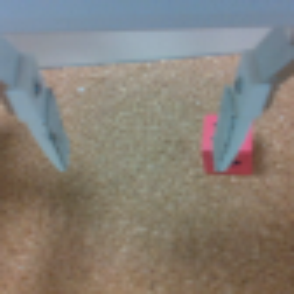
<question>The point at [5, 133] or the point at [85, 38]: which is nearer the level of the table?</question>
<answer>The point at [5, 133].</answer>
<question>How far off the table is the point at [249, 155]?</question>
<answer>About 29 millimeters.</answer>
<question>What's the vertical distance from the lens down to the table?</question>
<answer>About 255 millimeters.</answer>
